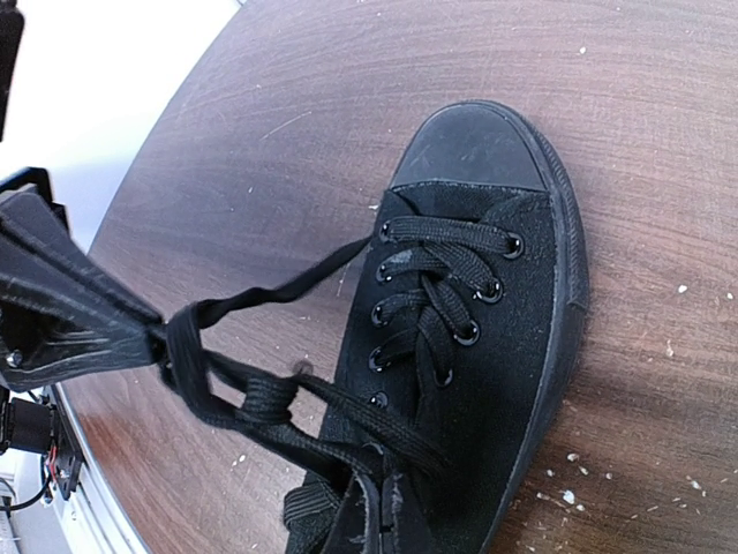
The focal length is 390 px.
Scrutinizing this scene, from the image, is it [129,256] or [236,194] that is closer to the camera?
[236,194]

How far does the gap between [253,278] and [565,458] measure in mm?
205

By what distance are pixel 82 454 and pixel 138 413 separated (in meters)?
0.136

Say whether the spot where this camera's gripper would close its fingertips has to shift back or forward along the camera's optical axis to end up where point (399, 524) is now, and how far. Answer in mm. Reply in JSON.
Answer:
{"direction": "back", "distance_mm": 27}

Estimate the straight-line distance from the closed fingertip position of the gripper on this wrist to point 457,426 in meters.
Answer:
0.034

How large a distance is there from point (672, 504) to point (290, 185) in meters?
0.277

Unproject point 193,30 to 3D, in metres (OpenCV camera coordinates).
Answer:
(-0.322, -0.433, 0.549)

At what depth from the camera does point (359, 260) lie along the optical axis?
8.16 inches

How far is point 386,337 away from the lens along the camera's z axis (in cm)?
12.9

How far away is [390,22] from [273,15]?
261 mm

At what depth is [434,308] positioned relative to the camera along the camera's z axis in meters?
0.125

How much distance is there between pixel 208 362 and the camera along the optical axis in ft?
0.324

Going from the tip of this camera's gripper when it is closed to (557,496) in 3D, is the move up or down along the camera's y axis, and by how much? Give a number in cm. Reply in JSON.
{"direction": "down", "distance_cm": 2.8}

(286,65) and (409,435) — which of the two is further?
(286,65)

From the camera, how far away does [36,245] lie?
9.5 centimetres

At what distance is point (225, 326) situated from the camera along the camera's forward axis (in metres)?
0.243

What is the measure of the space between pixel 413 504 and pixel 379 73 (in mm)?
275

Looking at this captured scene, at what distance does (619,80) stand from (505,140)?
10.4 centimetres

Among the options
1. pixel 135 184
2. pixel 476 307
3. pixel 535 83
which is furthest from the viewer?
pixel 135 184

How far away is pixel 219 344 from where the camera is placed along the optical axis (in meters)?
0.240

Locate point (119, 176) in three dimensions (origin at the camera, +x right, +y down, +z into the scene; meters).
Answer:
(-0.396, -0.153, 0.504)

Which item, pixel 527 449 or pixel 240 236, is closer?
pixel 527 449

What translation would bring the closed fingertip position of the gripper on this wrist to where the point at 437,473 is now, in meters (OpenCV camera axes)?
(0.017, 0.006, 0.016)

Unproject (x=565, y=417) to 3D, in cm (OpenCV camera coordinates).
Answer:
(7.2, 5.4, 12.9)

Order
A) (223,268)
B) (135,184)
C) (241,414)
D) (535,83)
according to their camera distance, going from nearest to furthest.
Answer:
(241,414), (535,83), (223,268), (135,184)

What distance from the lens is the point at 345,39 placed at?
31.2 cm

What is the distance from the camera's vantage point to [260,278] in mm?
242
